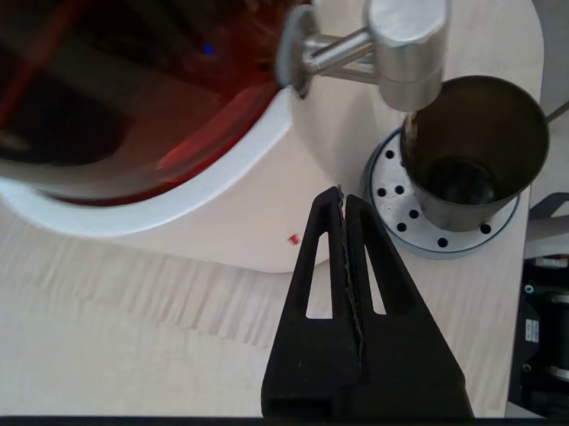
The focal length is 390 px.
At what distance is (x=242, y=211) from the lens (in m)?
0.190

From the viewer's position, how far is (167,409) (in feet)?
1.312

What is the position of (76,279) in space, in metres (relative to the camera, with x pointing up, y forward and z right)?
(-0.080, 0.480, -0.251)

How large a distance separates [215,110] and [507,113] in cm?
17.5

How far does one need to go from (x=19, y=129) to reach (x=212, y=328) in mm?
316

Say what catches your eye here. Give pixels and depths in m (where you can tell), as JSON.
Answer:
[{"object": "cup", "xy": [472, 151]}, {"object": "tap", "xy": [404, 49], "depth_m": 0.126}]

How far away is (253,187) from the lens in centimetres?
17.5

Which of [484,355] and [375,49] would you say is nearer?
[375,49]

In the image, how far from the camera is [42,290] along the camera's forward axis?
0.493 metres

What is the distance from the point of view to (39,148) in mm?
134

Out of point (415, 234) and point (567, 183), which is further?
point (567, 183)

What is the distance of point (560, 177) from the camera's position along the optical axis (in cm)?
98.6

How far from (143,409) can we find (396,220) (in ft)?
1.062

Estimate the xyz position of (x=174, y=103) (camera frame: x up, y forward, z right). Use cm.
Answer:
(4.0, 14.5, -4.0)

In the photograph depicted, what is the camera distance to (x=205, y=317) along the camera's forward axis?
0.412m

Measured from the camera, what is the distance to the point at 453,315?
33.2cm

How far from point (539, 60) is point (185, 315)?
43.6cm

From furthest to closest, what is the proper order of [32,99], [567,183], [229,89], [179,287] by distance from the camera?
[567,183]
[179,287]
[229,89]
[32,99]
